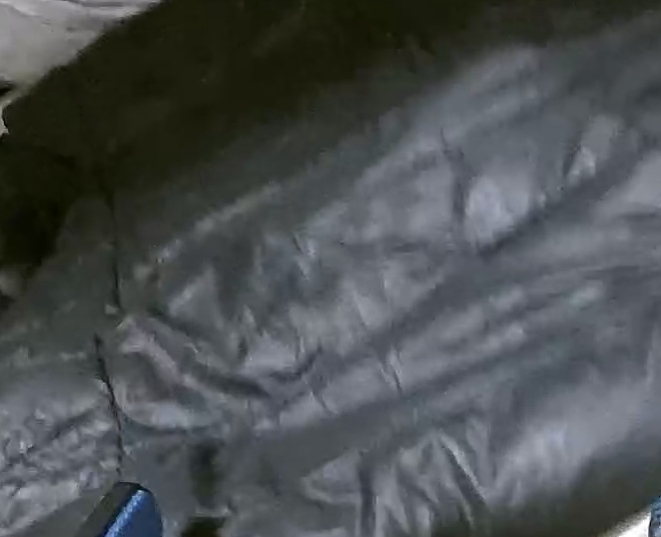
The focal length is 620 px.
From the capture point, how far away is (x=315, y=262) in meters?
0.21

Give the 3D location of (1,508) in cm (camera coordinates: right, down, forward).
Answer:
(-10.4, 7.1, 16.1)

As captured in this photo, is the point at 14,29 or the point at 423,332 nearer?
the point at 423,332

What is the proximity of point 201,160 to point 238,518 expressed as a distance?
19.7 cm

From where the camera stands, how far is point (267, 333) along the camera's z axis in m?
0.20

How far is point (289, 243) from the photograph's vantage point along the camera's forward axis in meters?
0.22

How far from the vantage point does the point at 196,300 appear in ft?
0.74

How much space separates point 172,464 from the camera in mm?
172

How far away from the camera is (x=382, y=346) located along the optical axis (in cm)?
17.5

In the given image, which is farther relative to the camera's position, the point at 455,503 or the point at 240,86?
the point at 240,86

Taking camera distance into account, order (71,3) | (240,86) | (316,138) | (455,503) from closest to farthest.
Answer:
(455,503) < (316,138) < (240,86) < (71,3)

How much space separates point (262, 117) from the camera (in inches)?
12.05

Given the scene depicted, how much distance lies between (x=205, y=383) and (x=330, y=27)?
0.841 feet

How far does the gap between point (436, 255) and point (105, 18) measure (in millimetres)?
449

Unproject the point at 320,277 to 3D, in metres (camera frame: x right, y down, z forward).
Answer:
(-0.003, 0.003, 0.204)

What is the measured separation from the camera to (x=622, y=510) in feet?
0.41

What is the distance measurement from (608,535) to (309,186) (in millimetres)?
169

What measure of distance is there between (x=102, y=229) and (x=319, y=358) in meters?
0.17

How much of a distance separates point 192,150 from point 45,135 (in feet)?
0.53

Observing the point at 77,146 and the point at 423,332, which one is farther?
the point at 77,146

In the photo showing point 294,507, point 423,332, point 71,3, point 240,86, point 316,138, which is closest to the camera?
point 294,507

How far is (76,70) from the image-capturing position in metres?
0.43

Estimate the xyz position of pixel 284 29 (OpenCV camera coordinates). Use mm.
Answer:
(-33, -157, 384)
